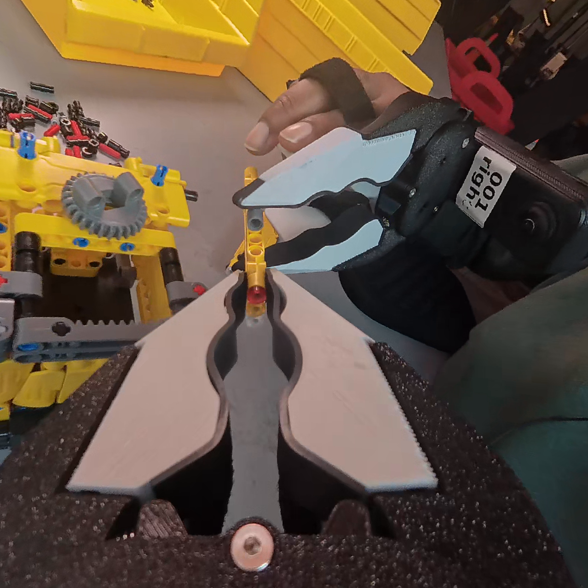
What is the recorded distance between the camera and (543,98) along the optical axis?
48.76 inches

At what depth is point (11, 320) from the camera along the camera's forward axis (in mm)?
98

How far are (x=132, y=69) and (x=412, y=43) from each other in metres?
0.522

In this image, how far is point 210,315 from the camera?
0.104 m

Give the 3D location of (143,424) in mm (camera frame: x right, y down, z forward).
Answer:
(-31, 27, 71)

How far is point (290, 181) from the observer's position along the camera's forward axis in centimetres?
16.7

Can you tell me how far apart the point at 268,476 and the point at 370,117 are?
0.208m

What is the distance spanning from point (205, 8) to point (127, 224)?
43.4 centimetres

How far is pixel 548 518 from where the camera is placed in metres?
0.217

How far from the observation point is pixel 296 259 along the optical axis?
195 mm

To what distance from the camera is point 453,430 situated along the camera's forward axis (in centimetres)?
7.6

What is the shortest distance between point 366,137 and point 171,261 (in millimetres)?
106

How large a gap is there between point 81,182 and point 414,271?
1.174 ft

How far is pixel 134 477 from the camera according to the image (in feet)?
0.200

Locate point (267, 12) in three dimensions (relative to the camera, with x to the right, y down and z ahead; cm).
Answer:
(-3.4, -31.6, 43.7)

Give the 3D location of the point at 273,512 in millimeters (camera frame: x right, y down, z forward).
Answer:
(-13, 126, 206)

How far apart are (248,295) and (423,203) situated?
0.156 m

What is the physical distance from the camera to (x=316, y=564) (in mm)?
49
